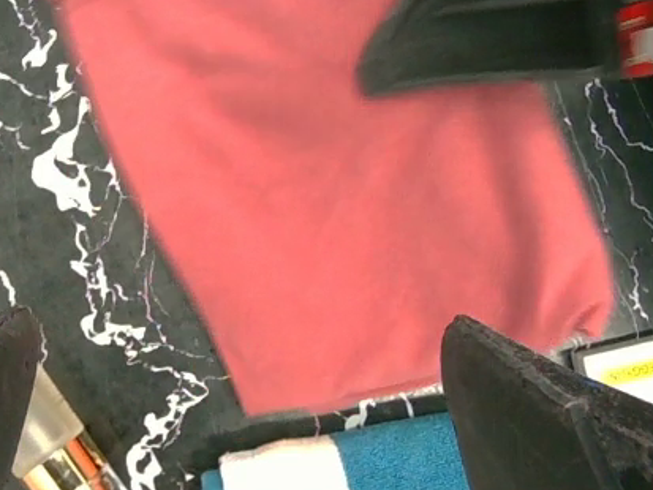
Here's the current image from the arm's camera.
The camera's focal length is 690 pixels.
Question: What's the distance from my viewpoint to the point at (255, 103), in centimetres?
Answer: 31 centimetres

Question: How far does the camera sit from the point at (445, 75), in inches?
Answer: 9 inches

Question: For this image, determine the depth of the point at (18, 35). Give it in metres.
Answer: 0.32 metres

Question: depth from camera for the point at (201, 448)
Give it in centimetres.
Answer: 33 centimetres

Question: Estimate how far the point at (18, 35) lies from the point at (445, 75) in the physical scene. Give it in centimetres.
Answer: 22 centimetres

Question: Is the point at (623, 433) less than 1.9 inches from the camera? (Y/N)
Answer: N

